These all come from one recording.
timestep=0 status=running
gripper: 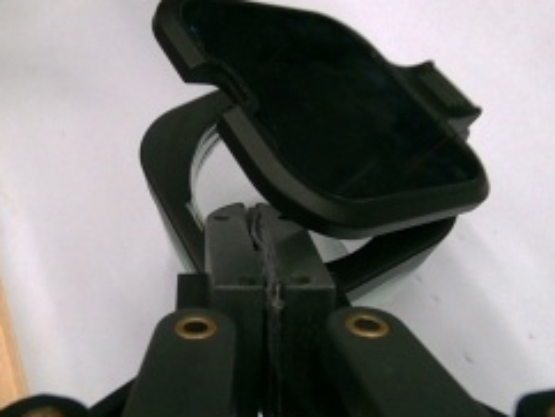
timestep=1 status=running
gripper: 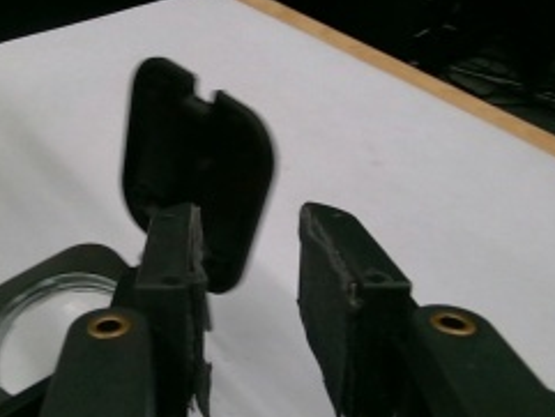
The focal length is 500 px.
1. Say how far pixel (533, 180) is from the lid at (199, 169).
approx 32.3 cm
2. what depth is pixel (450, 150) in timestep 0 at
It's about 14.0 cm away.
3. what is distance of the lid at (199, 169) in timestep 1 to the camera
Depth: 17.8 cm.
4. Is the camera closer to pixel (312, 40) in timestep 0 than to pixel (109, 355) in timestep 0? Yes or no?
yes
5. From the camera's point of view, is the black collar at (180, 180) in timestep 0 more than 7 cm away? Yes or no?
yes
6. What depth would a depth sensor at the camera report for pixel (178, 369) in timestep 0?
Approximately 6.1 cm.
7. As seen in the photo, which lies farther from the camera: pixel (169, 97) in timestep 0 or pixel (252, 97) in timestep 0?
Pixel (169, 97) in timestep 0 is farther.
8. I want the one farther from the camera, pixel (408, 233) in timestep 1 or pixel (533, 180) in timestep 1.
Farther: pixel (533, 180) in timestep 1
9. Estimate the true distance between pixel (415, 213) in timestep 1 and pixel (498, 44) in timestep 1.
The distance is about 188.2 cm.
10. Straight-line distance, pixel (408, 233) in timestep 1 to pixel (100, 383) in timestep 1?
The distance is about 31.7 cm.
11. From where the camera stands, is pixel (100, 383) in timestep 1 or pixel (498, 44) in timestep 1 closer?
It looks like pixel (100, 383) in timestep 1 is nearer.
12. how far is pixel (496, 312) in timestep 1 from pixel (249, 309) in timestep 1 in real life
Around 14.6 cm, point to point.
